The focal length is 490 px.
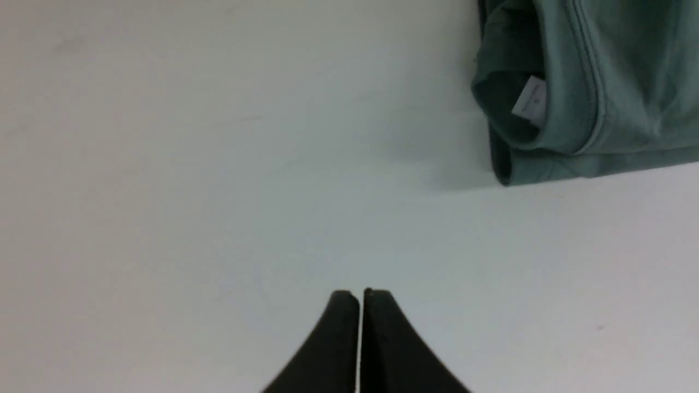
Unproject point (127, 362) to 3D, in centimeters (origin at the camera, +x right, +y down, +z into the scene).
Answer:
(-12.7, 9.0, 28.0)

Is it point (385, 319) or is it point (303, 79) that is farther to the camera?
point (303, 79)

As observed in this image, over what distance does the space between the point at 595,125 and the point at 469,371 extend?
0.154 m

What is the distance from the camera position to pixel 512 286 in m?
0.287

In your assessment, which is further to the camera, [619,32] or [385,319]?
[619,32]

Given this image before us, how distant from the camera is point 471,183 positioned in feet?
0.924

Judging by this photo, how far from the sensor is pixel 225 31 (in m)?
0.270

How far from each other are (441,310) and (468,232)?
48mm

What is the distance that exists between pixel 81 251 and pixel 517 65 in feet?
0.831

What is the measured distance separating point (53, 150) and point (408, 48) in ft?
0.666

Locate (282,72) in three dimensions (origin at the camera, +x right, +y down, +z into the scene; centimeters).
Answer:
(-3.9, -7.2, 27.3)

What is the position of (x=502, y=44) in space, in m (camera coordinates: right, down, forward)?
(0.076, -0.080, 0.250)

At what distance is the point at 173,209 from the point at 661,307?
0.289 meters

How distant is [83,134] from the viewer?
0.271 m

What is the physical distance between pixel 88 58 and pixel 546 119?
0.241 metres

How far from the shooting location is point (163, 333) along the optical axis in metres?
0.280

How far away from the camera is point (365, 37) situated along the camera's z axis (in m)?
0.273

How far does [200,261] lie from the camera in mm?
278

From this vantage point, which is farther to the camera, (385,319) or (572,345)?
(572,345)

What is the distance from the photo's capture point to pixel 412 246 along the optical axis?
283 millimetres

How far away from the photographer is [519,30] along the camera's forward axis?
249 millimetres
